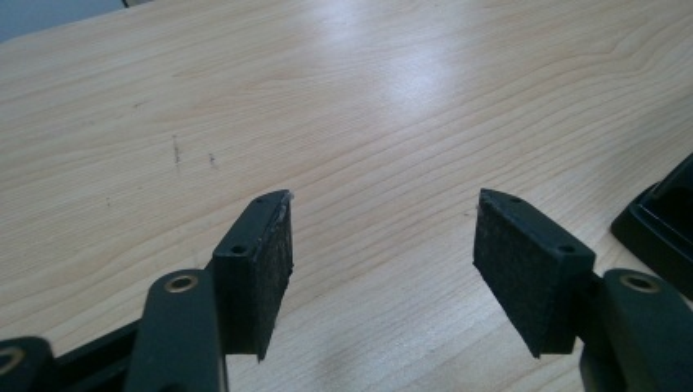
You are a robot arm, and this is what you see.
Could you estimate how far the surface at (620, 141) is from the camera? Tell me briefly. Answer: Depth: 20.1 centimeters.
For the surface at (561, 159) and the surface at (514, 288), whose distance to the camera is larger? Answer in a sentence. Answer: It's the surface at (561, 159).
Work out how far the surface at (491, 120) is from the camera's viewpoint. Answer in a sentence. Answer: I'd say 22.3 centimeters.
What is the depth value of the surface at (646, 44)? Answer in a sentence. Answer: It's about 25.7 centimeters away.
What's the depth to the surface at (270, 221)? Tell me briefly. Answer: Roughly 8.5 centimeters from the viewpoint.
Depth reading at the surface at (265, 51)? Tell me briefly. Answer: Maybe 30.3 centimeters.
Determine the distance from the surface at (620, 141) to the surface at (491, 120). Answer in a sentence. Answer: That's roughly 7.1 centimeters.
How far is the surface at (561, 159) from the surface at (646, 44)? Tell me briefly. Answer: 14.6 centimeters or so.
